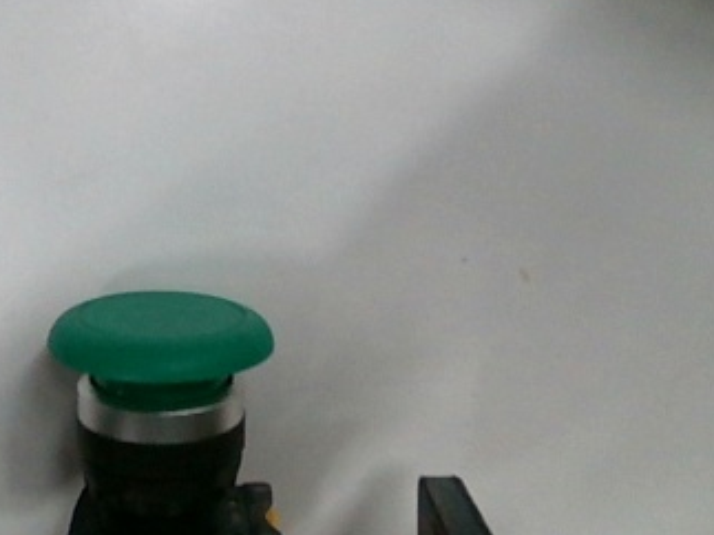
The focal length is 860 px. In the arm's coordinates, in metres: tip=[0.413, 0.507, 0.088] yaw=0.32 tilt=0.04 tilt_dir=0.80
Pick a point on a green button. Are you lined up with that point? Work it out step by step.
Green button: pixel (155, 350)
Spot straight below the gripper: (180, 500)
Error right in the picture ≈ -0.002 m
Error up in the picture ≈ 0.038 m
Picture right, in the arm's axes = (cos(yaw), sin(yaw)) = (cos(0.32), sin(0.32)) = (0.949, 0.315)
Picture up, in the arm's axes = (-sin(yaw), cos(yaw)) = (-0.315, 0.949)
Move = error right × picture right + error up × picture up = -0.002 × (0.949, 0.315) + 0.038 × (-0.315, 0.949) = (-0.014, 0.035) m
Goal = tip + move = (0.413, 0.507) + (-0.014, 0.035) = (0.399, 0.542) m
Distance to move = √((-0.014)² + 0.035²) = 0.038 m
Lined up (within 0.02 m)? 0.038 ≥ 0.02, so no
